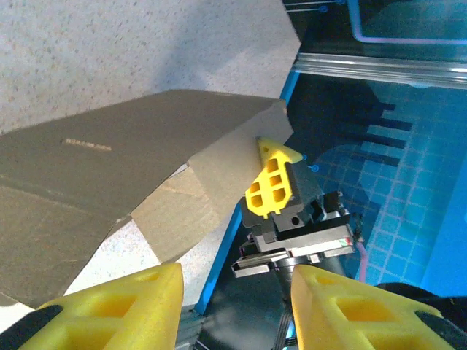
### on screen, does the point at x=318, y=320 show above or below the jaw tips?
Below.

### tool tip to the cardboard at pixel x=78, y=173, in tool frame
Left: 0.091 metres; up: 0.001 metres; forward: 0.074 metres.

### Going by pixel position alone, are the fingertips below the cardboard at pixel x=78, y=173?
Yes.

